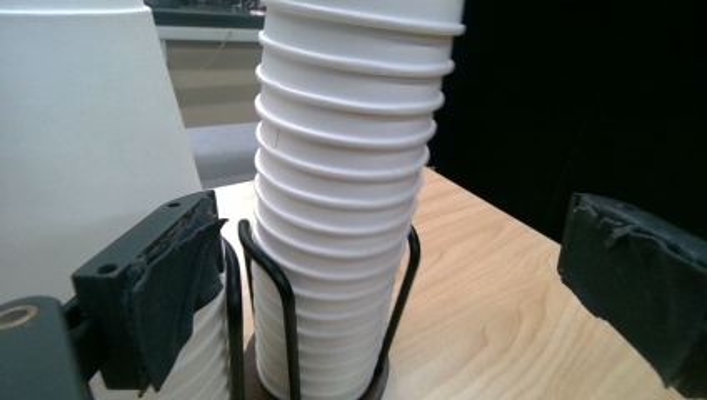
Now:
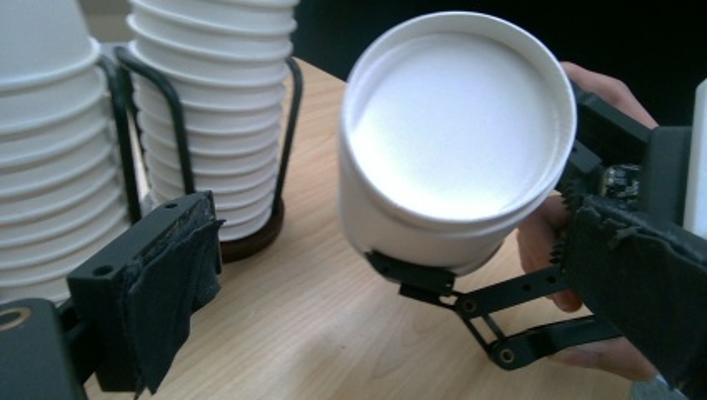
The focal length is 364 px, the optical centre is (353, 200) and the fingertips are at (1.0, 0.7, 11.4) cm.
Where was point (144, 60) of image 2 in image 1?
[262, 248]
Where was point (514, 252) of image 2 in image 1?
out of view
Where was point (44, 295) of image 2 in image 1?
out of view
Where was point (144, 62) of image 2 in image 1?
[261, 249]
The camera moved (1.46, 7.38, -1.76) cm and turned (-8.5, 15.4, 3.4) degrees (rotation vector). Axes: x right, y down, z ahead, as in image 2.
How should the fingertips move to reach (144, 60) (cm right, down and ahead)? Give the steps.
In image 1: (262, 248)
Lens distortion: small
Corrected for the turn = (262, 248) rotated by (8.5, -15.4, -3.4) degrees = (151, 205)
Shift in y = 205 - 60 = 145 px
Pixels from centre = 205 - 200 = 5 px
Depth = (focal length * move down - pixels from centre * move ahead) / shift = (364 * 7.38 - 5 * (-1.76)) / 145 = (2686.32 - (-8.8)) / 145 = 2695.12 / 145 = 18.6 cm
Right of the camera = (x - centre x) * depth / focal length = (144 - 353) * 18.6 / 364 = -10.7 cm
Down from the camera = (y - centre y) * depth / focal length = (60 - 200) * 18.6 / 364 = -7.2 cm
From the fingertips = (right, down, depth) - fingertips = (-10.7, -7.2, 18.6) - (1.0, 0.7, 11.4) = (-11.7, -7.9, 7.2) cm
Is that point where the fingertips would close? no
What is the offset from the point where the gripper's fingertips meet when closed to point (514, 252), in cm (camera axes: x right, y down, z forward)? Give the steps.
In image 1: out of view, so can't triangulate
Estimated depth ≈ 33.2 cm
Right of the camera = (x - centre x) * depth / focal length = (514 - 353) * 33.2 / 364 = 14.7 cm
Down from the camera = (y - centre y) * depth / focal length = (252 - 200) * 33.2 / 364 = 4.7 cm
From the fingertips = (right, down, depth) - fingertips = (14.7, 4.7, 33.2) - (1.0, 0.7, 11.4) = (13.7, 4.0, 21.8) cm
Is that point where the fingertips would close? no
